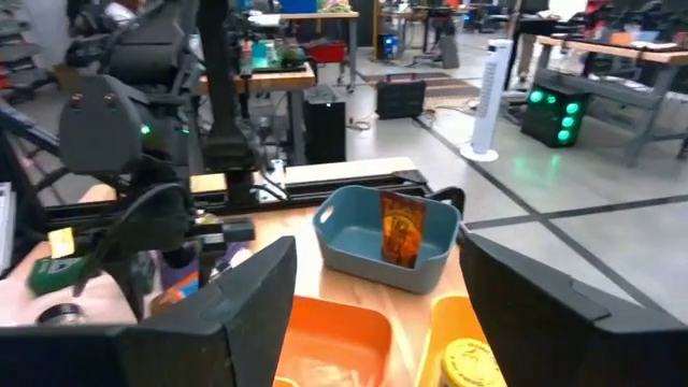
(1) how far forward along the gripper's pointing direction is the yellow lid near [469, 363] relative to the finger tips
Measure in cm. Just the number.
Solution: 11.9
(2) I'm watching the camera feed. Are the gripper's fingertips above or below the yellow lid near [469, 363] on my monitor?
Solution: above
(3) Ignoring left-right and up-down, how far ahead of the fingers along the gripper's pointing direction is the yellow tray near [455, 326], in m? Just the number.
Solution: 0.224
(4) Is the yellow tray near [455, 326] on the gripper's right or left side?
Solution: right
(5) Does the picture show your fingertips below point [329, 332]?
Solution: no
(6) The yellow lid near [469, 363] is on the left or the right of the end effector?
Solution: right
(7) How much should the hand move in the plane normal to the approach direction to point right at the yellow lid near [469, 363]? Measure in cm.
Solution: right 9.1, down 17.0
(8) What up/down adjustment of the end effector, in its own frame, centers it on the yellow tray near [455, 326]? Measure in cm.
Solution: down 22.4
